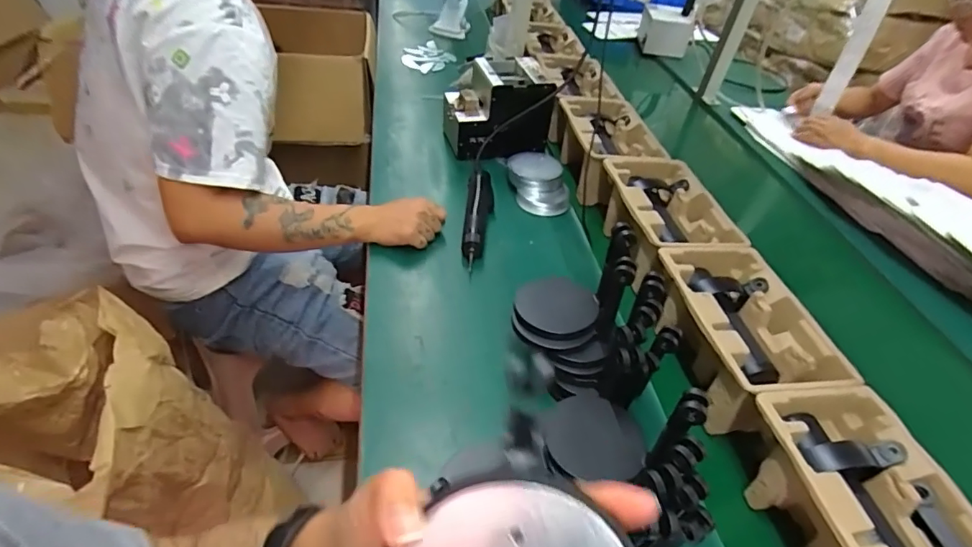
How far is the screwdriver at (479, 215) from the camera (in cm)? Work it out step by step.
Edge pixels: (483, 169), (471, 272)
Actual span across the line of sight ≈ 16.6 cm
Span in the image = √((483 - 471)² + (272 - 169)²) = 104 px
Focal length ≈ 500 px
Distance = focal length × actual span / span in the image = 500 × 16.6 / 104 = 79.8 cm
